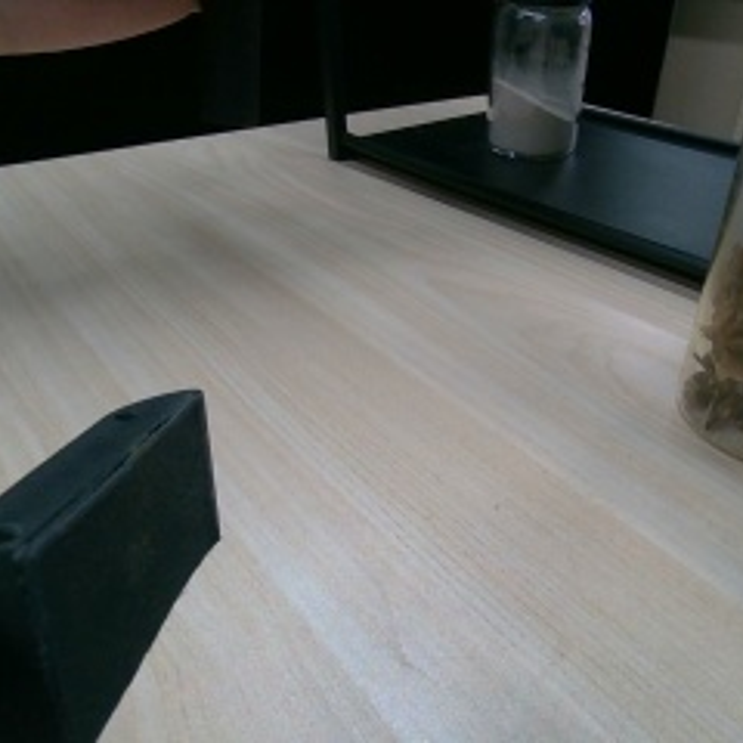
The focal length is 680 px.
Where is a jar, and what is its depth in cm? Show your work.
Pixel: (530, 137)
Edge pixels: (494, 74), (583, 82)
Size in the image = √((583 − 494)² + (82 − 74)²) = 89 px
True size ≈ 5.5 cm
Distance from the camera = focal length × true size / size in the image = 680 × 5.5 / 89 = 42.0 cm
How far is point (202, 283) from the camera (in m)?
0.29
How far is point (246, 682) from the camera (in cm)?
13.9
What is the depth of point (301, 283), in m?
0.29
